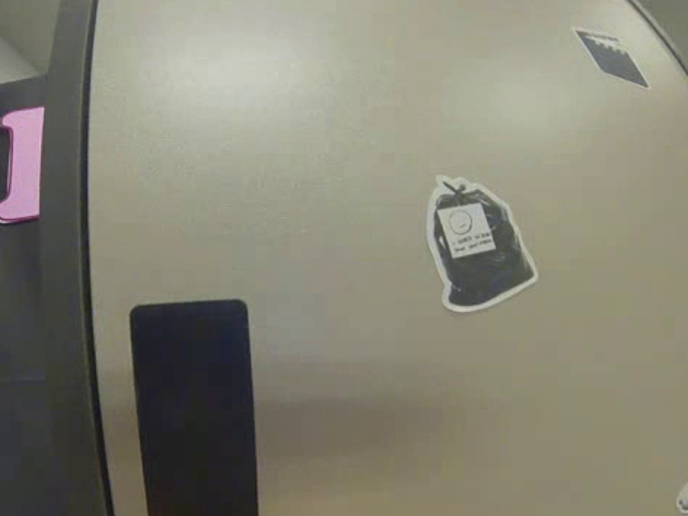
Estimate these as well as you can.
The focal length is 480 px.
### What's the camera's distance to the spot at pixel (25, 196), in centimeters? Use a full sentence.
Along the camera's viewing axis, the spot at pixel (25, 196) is 93.1 centimeters out.

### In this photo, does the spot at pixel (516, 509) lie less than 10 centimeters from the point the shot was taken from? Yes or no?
No

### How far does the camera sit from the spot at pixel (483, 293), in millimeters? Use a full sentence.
Relative to the camera, the spot at pixel (483, 293) sits at a depth of 167 millimeters.

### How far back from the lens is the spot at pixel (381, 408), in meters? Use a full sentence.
Along the camera's viewing axis, the spot at pixel (381, 408) is 0.151 meters out.

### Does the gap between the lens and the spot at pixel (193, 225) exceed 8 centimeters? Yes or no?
Yes

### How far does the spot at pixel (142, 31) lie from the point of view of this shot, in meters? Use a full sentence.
The spot at pixel (142, 31) lies at roughly 0.171 meters from the camera.

